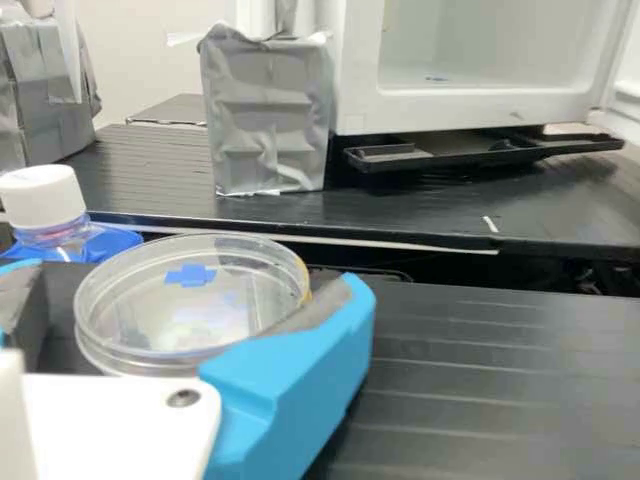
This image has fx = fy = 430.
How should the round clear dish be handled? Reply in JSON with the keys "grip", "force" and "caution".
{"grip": "hold it by opposite sides of the rim", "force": "gentle", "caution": "keep it level and avoid squeezing hard, as thin clear walls may crack"}
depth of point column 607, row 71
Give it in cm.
Looks like 47.4 cm.
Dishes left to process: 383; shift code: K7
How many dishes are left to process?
There are 383 dishes left to process.
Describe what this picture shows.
A gripper with blue and grey fingers is at a round clear dish marked with blue tape, with a white-capped bottle, boxes wrapped in silver tape and an open white box-shaped unit on black surfaces behind it.
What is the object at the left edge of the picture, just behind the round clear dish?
It is a clear bottle with a white screw cap.
